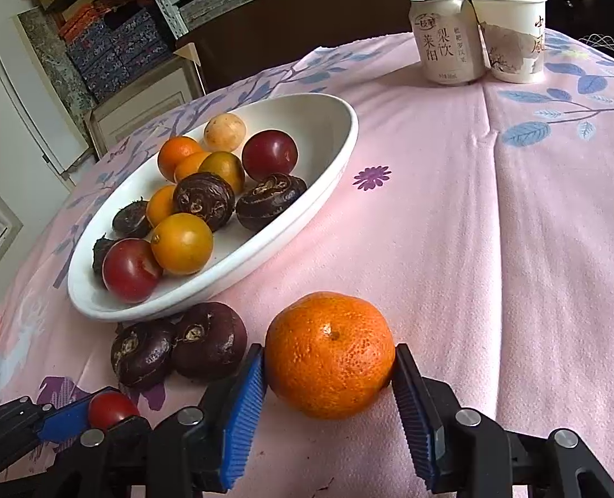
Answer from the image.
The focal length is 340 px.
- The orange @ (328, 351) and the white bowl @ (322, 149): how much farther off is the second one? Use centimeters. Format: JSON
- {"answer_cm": 14.7}
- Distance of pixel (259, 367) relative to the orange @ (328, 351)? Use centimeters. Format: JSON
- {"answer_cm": 2.5}
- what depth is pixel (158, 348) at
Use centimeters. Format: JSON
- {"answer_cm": 16.4}
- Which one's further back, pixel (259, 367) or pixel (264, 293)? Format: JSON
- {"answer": "pixel (264, 293)"}
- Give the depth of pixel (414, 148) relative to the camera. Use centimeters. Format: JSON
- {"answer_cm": 22.5}
